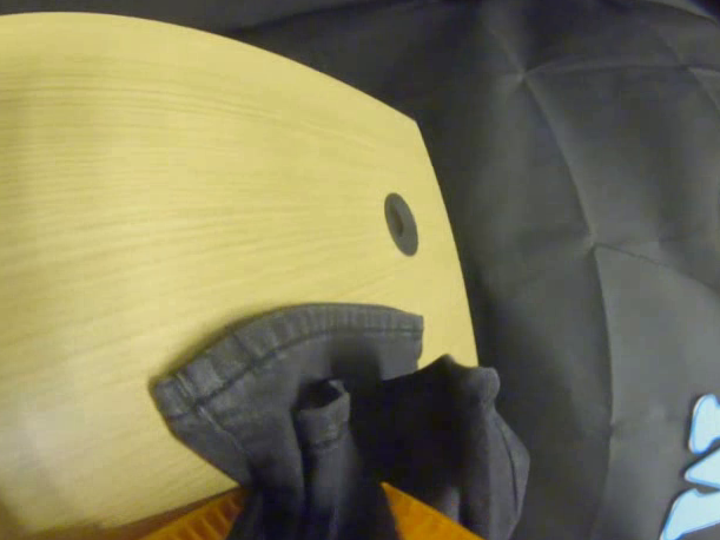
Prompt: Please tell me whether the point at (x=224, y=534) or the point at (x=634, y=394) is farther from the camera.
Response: the point at (x=634, y=394)

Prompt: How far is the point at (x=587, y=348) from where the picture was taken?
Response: 0.537 metres

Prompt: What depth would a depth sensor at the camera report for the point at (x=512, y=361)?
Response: 0.589 metres

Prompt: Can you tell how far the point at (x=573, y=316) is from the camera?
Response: 0.552 metres

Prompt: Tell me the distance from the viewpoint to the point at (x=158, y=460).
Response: 0.099 metres

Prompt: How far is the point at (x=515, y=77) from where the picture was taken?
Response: 0.596 metres

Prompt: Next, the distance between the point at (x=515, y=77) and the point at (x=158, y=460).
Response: 0.801 metres

